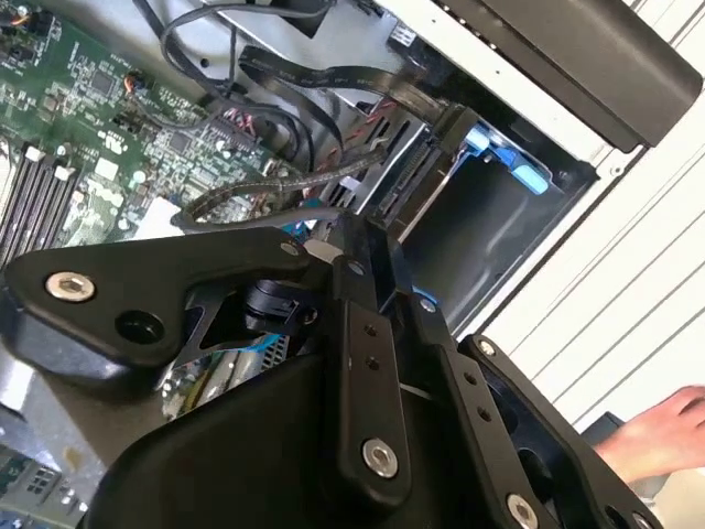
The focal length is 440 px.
Input: what depth is the surface at [577, 185] at
Report lengths in inches.
Output: 7.0
Input: Next, the distance between the surface at [258, 29] and the surface at [577, 185]. Report lengths in inches.
Output: 6.4
Input: What is the Euclidean distance between the surface at [285, 439] and the surface at [87, 483] in inches?
Output: 1.1
Input: How much distance separates the camera from the surface at [435, 67] in inches?
Output: 6.9
Input: Please tell me the depth of the surface at [258, 29] as seen from the camera. Report lengths in inches.
Output: 8.2
Input: Depth-wise, how much farther is the surface at [351, 34] than the surface at [285, 439] in inches?
Output: 5.5
Input: What's the depth to the surface at [87, 483] in inches?
Output: 2.4
Input: Give me the depth of the surface at [572, 273]. Report lengths in inches.
Output: 14.5
